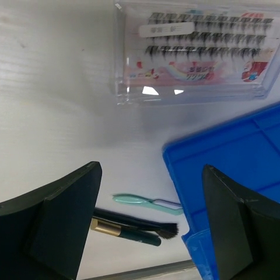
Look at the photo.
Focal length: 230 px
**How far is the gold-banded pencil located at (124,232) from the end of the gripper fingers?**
Around 0.174 m to the gold-banded pencil located at (124,232).

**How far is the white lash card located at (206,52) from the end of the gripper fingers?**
Around 0.083 m to the white lash card located at (206,52).

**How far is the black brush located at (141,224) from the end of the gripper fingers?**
Around 0.172 m to the black brush located at (141,224).

